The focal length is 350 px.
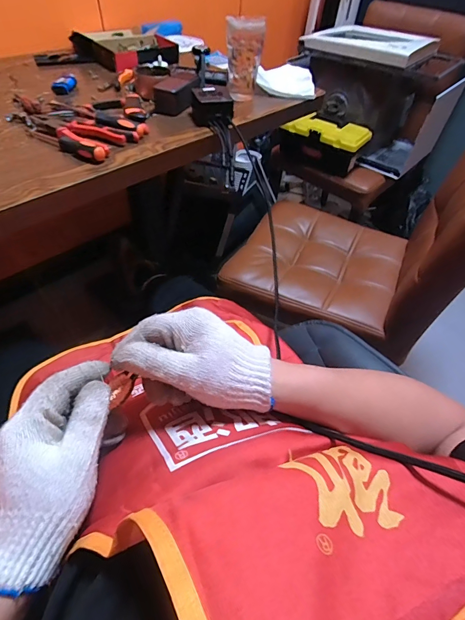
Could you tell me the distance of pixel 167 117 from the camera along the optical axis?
751 mm

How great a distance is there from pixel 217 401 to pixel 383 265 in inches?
29.66

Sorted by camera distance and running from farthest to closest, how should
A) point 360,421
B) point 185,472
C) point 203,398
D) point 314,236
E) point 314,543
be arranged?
point 314,236 > point 360,421 > point 203,398 > point 185,472 > point 314,543

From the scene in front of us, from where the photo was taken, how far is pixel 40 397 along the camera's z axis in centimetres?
27.6

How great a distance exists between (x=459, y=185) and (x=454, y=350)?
0.908 meters

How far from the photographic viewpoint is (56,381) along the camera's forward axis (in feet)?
0.940

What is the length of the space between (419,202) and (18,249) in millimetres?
1583

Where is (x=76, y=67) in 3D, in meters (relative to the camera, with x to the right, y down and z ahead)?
(-0.392, -0.610, 0.890)

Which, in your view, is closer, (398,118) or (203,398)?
(203,398)

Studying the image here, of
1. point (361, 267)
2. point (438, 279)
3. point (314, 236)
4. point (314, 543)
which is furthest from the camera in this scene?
point (314, 236)

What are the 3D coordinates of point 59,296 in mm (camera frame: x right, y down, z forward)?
(-634, -49, 1299)

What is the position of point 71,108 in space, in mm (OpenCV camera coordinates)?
(-313, -393, 690)

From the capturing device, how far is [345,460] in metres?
0.236

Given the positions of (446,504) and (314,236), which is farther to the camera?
(314,236)

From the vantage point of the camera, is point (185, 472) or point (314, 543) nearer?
point (314, 543)

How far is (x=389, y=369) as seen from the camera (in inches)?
21.30

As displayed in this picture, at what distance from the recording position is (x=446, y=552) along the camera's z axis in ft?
0.612

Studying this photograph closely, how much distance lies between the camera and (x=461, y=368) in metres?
1.418

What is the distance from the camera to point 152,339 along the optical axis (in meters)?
0.311

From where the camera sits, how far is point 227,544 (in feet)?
0.581

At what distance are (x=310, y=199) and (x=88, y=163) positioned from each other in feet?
4.591

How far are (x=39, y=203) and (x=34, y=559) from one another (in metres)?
1.174

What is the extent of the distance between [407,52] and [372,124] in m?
0.230
